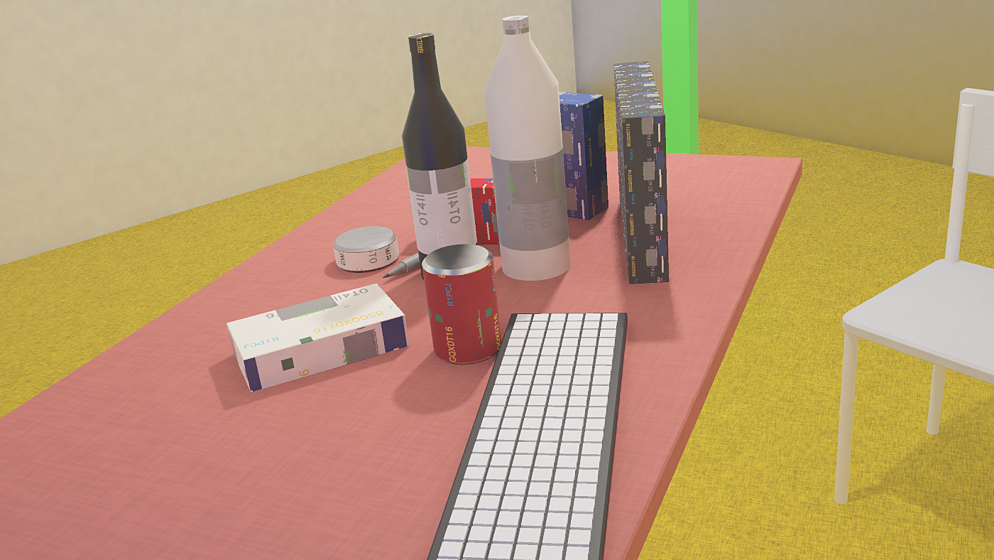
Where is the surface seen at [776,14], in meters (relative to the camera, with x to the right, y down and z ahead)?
(1.312, -1.245, 4.481)

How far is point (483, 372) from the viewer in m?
0.987

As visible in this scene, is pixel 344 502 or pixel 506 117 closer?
pixel 344 502

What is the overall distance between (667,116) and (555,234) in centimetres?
171.7

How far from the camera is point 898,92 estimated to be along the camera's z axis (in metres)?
4.121

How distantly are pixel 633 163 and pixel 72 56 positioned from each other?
358.2cm

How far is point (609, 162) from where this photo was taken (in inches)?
62.14

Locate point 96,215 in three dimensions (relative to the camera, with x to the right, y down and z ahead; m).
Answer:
(-1.774, -0.285, 4.231)

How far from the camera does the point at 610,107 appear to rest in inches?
213.77

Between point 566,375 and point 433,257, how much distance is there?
0.615 feet

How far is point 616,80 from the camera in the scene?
122.7 centimetres

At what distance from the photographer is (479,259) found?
97.7cm

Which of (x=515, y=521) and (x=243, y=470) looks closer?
(x=515, y=521)

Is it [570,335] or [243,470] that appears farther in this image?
[570,335]

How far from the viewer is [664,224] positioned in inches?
43.69

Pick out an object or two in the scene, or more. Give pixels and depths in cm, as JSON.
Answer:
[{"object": "bottle", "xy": [527, 158], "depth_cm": 111.6}]

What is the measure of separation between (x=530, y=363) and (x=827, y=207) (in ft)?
10.109

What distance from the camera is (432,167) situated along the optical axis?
1131 mm
